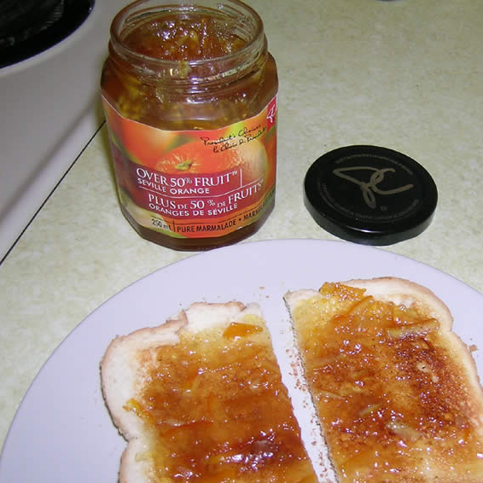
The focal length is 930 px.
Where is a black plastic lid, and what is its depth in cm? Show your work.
Pixel: (369, 194)
Endpoints: (305, 184), (436, 205)
Span in pixels = √((436 − 305)² + (205 − 184)²) = 133 px
True span ≈ 6.7 cm
Depth = focal length × true span ÷ span in pixels = 930 × 6.7 ÷ 133 = 46.8 cm
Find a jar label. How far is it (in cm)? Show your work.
Pixel: (194, 173)
Endpoints: (114, 170), (275, 175)
Span in pixels = √((275 − 114)² + (175 − 170)²) = 161 px
True span ≈ 7.1 cm
Depth = focal length × true span ÷ span in pixels = 930 × 7.1 ÷ 161 = 41.0 cm
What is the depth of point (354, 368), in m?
0.392
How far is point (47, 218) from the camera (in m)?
0.470
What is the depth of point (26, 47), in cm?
53.8
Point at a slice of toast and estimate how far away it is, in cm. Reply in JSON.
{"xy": [206, 438], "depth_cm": 36.7}
